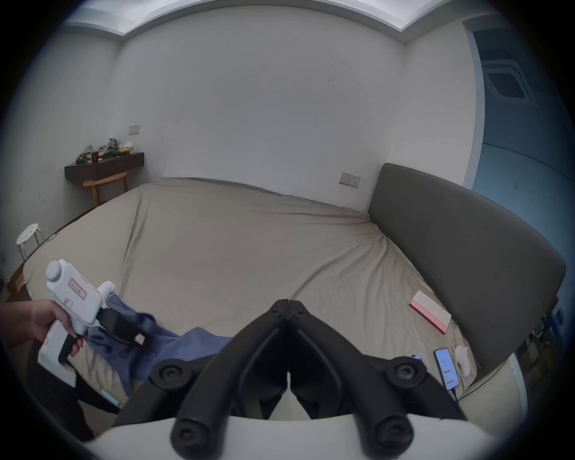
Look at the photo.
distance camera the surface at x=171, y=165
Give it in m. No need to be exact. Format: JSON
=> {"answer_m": 1.29}
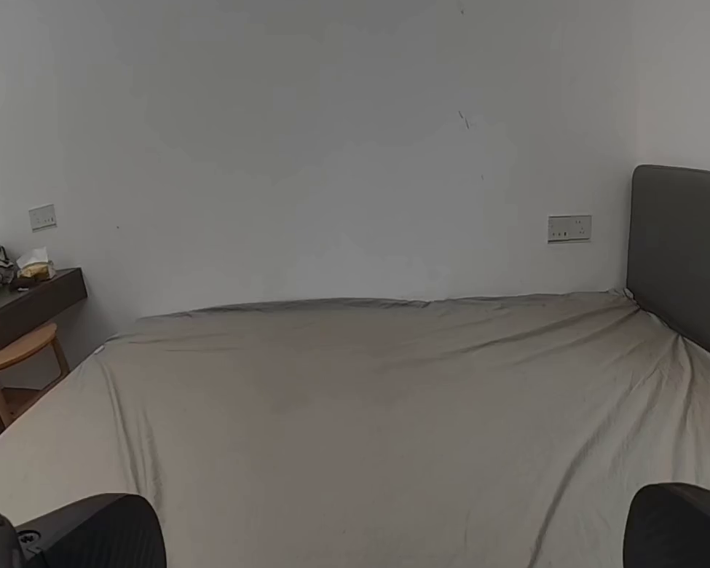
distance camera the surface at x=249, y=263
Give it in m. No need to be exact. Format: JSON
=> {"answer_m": 1.53}
